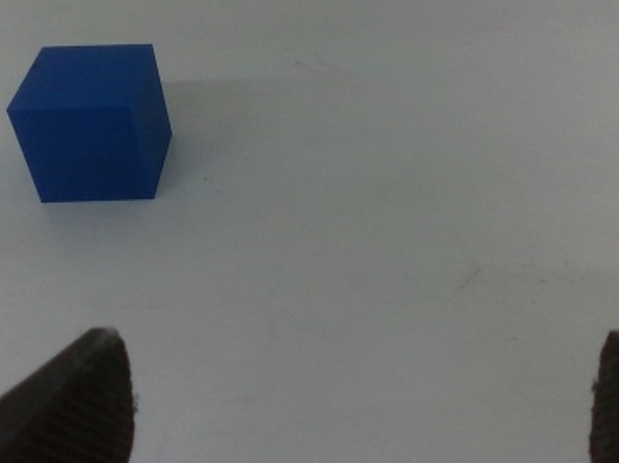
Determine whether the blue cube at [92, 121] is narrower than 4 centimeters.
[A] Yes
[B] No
[B] No
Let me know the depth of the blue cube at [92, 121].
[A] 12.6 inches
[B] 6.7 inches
[A] 12.6 inches
